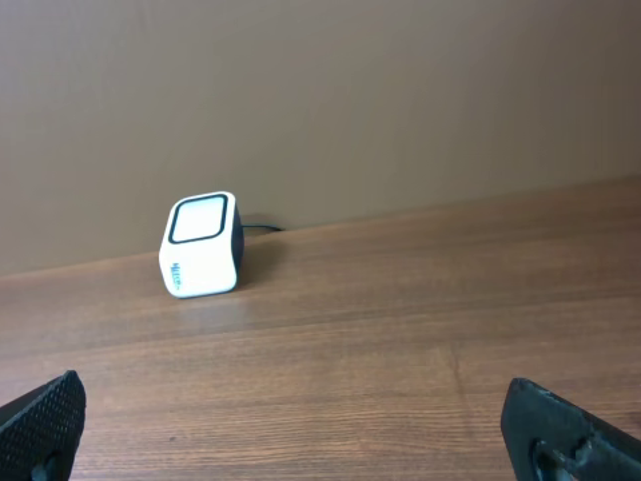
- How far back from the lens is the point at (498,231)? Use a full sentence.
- From where the picture was taken, the point at (498,231) is about 20.9 in away.
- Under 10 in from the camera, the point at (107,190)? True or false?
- false
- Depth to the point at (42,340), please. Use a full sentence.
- The point at (42,340) sits 19.3 in from the camera.
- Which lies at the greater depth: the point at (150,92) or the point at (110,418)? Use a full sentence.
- Measured from the camera, the farther of the point at (150,92) and the point at (110,418) is the point at (150,92).
